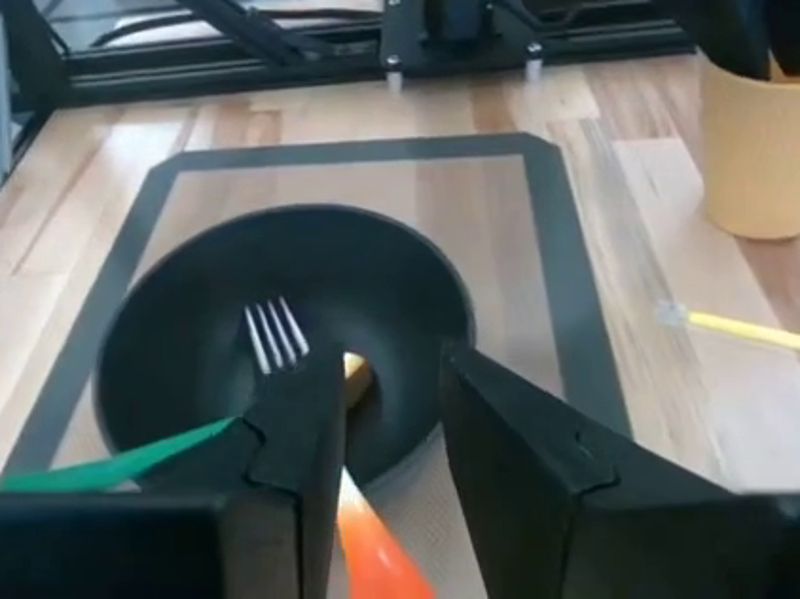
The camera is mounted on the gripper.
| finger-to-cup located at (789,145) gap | 0.272 metres. |
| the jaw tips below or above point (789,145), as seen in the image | Below. |
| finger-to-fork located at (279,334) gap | 0.198 metres. |
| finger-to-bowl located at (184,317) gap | 0.198 metres. |
